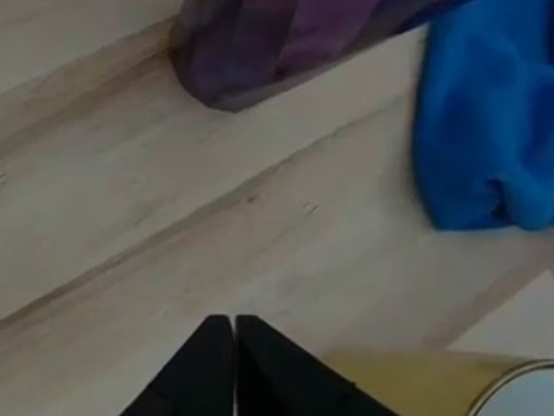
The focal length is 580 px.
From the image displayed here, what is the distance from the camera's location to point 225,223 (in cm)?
29.4

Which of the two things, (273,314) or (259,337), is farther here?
(273,314)

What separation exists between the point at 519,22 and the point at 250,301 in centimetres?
24.8

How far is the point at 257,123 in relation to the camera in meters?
0.31

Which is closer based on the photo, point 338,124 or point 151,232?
point 151,232

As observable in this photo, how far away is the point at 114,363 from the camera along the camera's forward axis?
0.26 metres

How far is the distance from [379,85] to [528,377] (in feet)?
0.62

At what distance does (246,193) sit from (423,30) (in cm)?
15.3

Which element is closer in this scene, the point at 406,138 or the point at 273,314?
the point at 273,314

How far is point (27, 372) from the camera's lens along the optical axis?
0.24 m

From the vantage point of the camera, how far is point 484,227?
354mm

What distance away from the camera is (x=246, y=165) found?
0.30 metres

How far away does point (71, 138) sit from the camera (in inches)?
10.45

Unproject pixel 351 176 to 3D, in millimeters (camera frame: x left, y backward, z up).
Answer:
(-39, -330, 17)

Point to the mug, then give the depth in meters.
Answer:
(531, 408), 0.210 meters

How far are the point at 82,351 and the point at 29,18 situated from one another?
161 millimetres

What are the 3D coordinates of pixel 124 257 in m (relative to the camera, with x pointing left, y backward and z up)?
(0.074, -0.269, -0.024)

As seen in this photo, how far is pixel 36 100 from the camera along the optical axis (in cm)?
26.1
